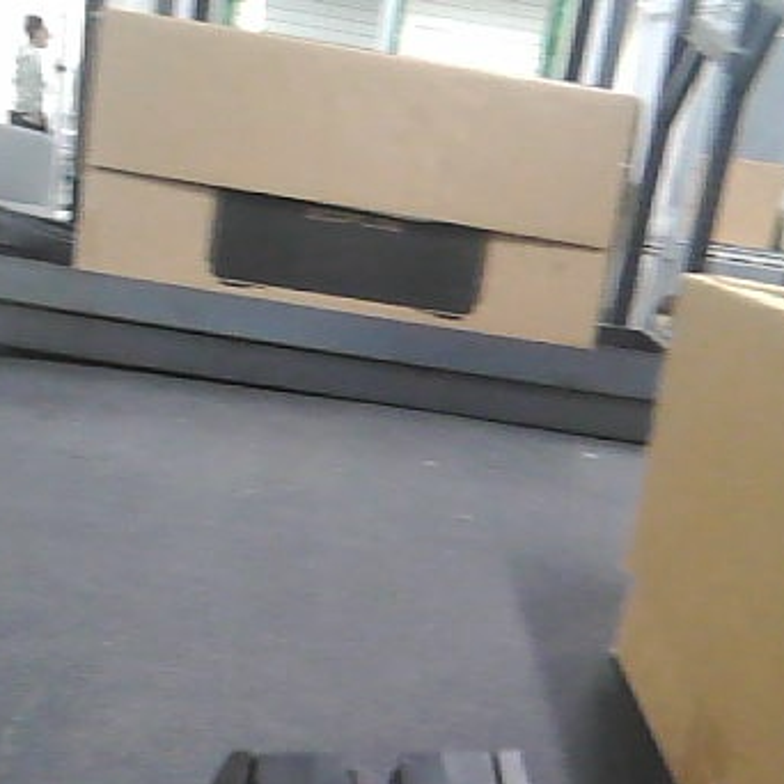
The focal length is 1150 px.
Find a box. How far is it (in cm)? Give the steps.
Location: (264, 166)
Edge pixels: (89, 137), (615, 221)
Span in pixels = sqrt((615 - 89)^2 + (221 - 137)^2) = 533 px
Physical span ≈ 48.5 cm
Depth = focal length * physical span / span in pixels = 1150 * 48.5 / 533 = 104.6 cm
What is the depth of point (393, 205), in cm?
105.6
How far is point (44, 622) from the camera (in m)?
0.53
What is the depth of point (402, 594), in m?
0.63
